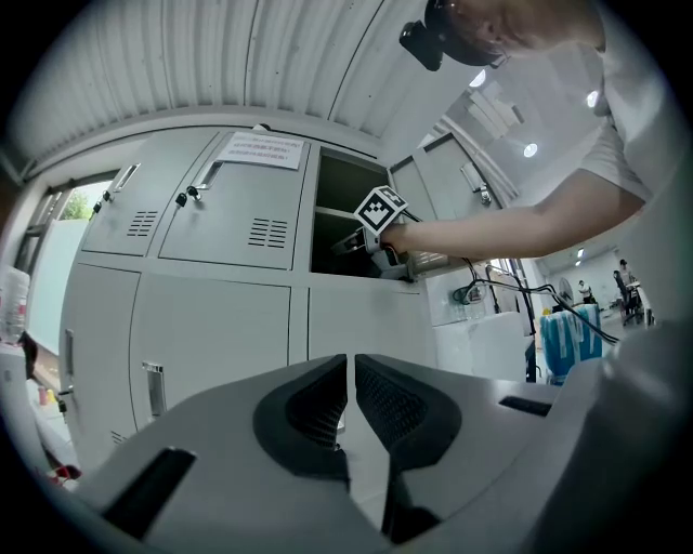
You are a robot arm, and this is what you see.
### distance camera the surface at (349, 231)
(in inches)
19.8 inches

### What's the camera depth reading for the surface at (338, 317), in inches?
11.4 inches

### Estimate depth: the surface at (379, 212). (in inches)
11.0 inches

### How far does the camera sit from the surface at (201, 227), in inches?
9.5 inches

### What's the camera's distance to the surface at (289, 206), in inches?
12.7 inches

